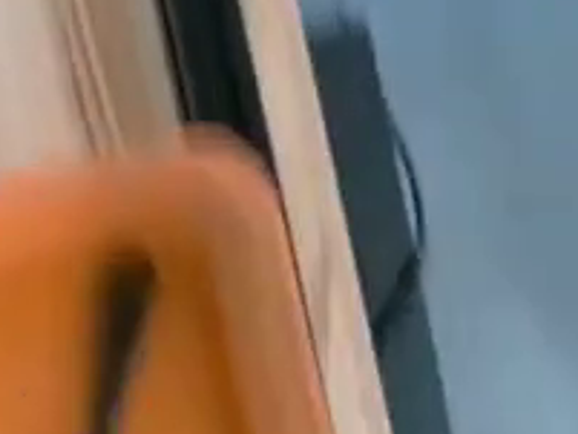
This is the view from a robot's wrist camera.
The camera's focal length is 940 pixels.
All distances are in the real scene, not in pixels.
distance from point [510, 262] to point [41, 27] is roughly 1.11 m
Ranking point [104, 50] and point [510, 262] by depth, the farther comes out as point [510, 262].
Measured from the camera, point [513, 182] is 1.36 m away.
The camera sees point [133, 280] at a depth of 0.28 m.
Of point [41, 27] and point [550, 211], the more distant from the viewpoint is point [550, 211].
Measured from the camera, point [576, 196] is 1.38 m away.
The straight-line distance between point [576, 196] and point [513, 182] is 0.09 m.
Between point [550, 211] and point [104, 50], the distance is 1.14 m.
